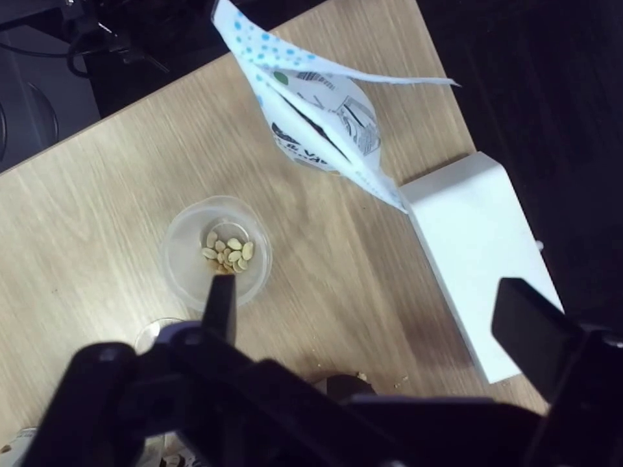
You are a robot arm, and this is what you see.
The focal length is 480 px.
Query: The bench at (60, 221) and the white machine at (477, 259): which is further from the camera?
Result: the bench
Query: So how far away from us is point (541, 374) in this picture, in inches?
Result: around 5.4 in
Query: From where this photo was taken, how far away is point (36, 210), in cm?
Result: around 44.9 cm
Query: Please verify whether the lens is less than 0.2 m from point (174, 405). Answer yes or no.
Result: yes
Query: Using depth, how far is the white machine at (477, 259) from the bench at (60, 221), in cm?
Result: around 38.4 cm
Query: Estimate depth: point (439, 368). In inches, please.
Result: around 18.6 in
